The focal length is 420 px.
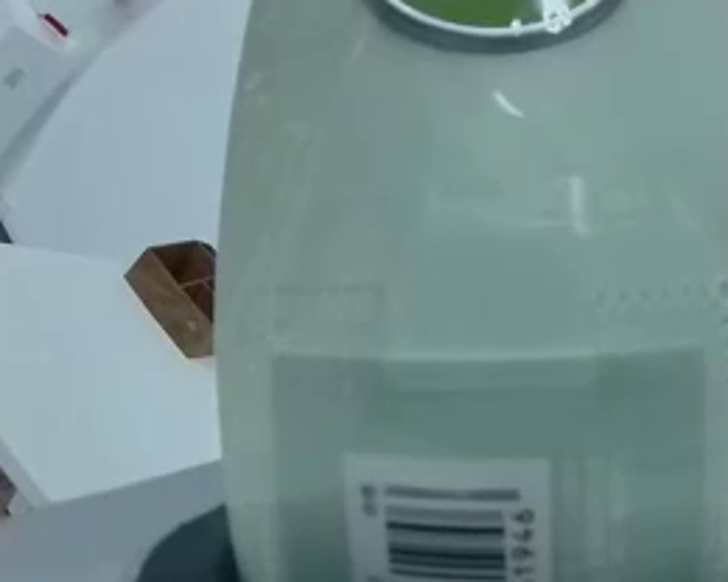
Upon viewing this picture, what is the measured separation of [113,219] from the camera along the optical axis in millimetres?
1171

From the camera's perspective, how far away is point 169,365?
0.675 meters

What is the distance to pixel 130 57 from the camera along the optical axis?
1.178 m

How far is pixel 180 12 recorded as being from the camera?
3.817 feet

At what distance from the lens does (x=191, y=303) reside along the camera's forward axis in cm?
72.6

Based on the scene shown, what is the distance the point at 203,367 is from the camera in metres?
0.742

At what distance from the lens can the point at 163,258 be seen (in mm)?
785

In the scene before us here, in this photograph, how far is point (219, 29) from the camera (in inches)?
45.13
